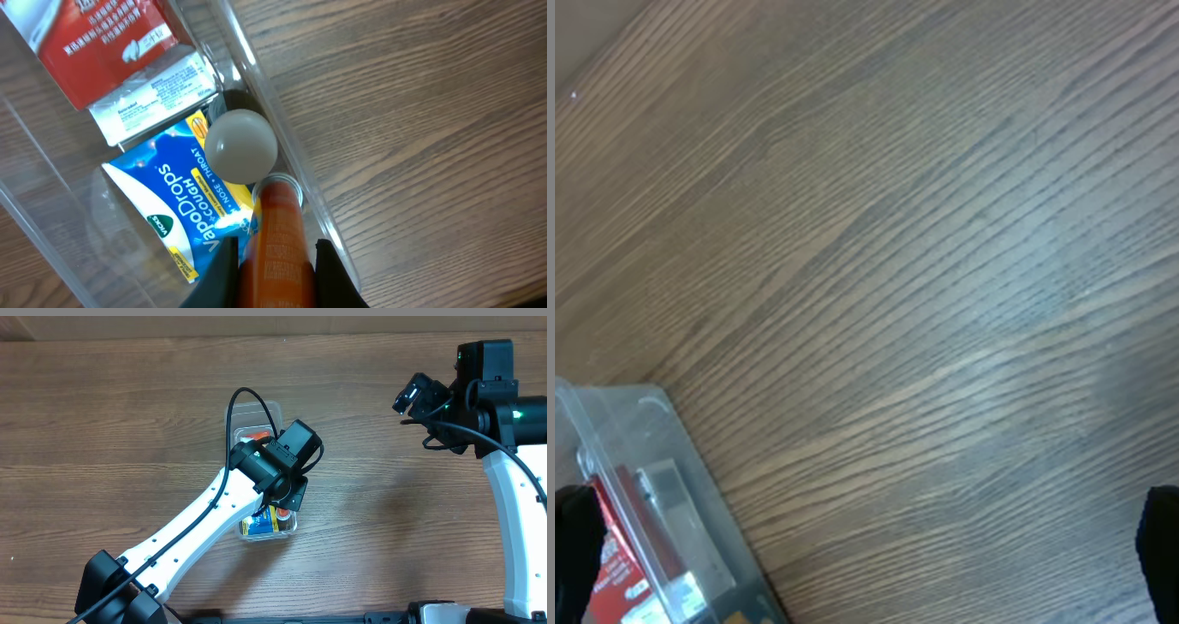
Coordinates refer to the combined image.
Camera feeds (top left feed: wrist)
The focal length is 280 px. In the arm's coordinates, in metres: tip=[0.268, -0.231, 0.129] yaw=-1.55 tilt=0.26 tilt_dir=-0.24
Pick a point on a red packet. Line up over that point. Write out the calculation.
Red packet: at (93, 39)
Going straight down, the gripper lands at: (263, 162)
Offset right in the picture ~ -0.086 m
Offset up in the picture ~ 0.081 m
Picture right, in the arm's axes = (cos(yaw), sin(yaw)) = (cos(-1.55), sin(-1.55)) = (0.021, -1.000)
Picture up, in the arm's axes = (-sin(yaw), cos(yaw)) = (1.000, 0.021)
Move = offset right * picture right + offset up * picture up = -0.086 * (0.021, -1.000) + 0.081 * (1.000, 0.021) = (0.079, 0.088) m
New position = tip + move = (0.268, -0.231) + (0.079, 0.088) = (0.347, -0.143) m
Length of the move = sqrt(0.079**2 + 0.088**2) = 0.118 m
Lined up to begin with (within 0.02 m)? 0.118 >= 0.02, so no
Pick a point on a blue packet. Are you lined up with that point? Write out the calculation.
Blue packet: at (176, 205)
Going straight down, the gripper lands at: (263, 162)
Offset right in the picture ~ -0.062 m
Offset up in the picture ~ -0.023 m
Picture right, in the arm's axes = (cos(yaw), sin(yaw)) = (cos(-1.55), sin(-1.55)) = (0.021, -1.000)
Picture up, in the arm's axes = (-sin(yaw), cos(yaw)) = (1.000, 0.021)
Move = offset right * picture right + offset up * picture up = -0.062 * (0.021, -1.000) + (-0.023) * (1.000, 0.021) = (-0.024, 0.062) m
New position = tip + move = (0.268, -0.231) + (-0.024, 0.062) = (0.244, -0.169) m
Length of the move = sqrt((-0.024)**2 + 0.062**2) = 0.066 m
Lined up (within 0.02 m)? 0.066 >= 0.02, so no
